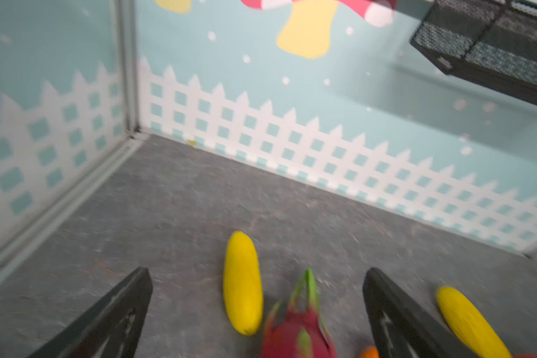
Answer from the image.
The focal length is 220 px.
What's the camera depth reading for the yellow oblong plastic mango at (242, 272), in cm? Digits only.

30

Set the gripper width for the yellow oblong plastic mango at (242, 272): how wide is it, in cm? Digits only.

5

